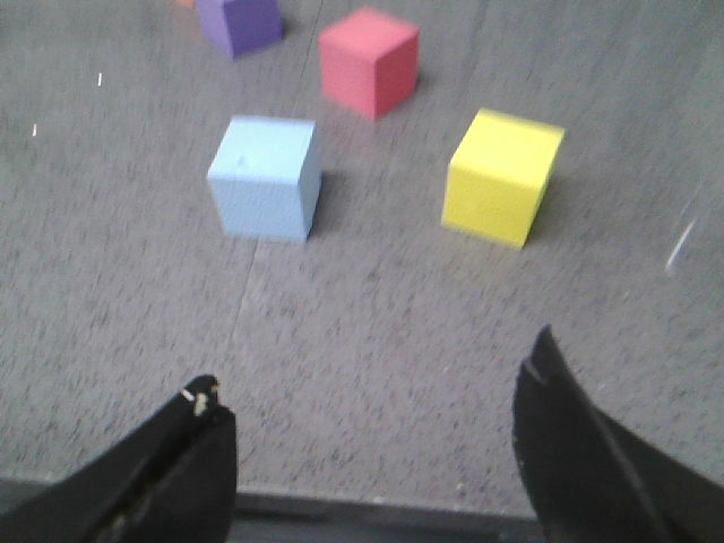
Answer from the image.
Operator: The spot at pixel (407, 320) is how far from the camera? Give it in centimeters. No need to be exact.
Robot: 35
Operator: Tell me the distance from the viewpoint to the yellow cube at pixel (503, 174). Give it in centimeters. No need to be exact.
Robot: 35
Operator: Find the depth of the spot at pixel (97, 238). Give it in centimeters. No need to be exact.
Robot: 40
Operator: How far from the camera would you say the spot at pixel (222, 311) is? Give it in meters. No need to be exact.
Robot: 0.36
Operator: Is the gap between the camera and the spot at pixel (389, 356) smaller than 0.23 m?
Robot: No.
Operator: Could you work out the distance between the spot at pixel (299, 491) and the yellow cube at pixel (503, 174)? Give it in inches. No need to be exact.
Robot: 9
